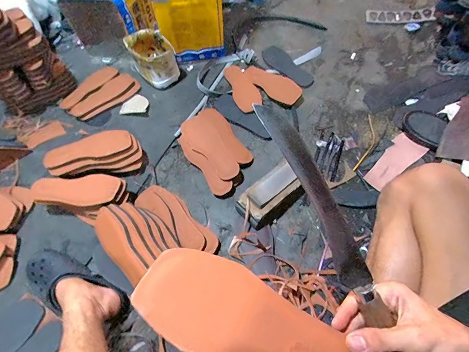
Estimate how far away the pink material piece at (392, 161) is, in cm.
75.7
